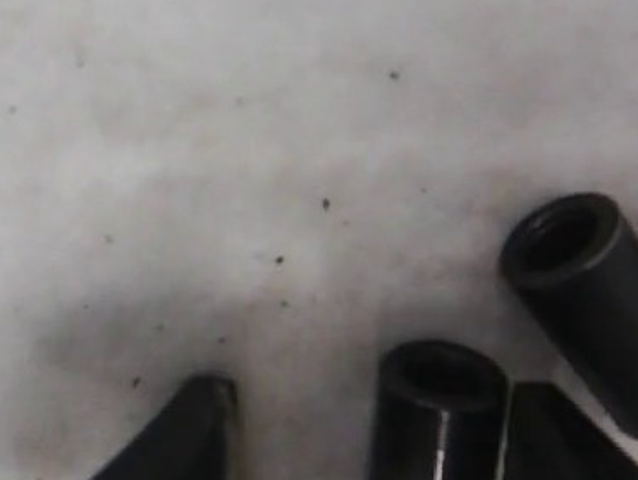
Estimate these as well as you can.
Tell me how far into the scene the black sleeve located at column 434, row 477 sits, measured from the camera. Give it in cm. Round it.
about 11 centimetres

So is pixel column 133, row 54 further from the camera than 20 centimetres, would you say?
no

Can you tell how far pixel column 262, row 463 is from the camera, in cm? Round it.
about 13 centimetres

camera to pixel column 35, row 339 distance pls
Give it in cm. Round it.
about 11 centimetres

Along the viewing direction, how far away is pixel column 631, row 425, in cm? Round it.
about 12 centimetres

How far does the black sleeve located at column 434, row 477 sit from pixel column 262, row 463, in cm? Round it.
about 3 centimetres

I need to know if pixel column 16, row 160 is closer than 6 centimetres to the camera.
no

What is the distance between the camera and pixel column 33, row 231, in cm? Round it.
about 11 centimetres

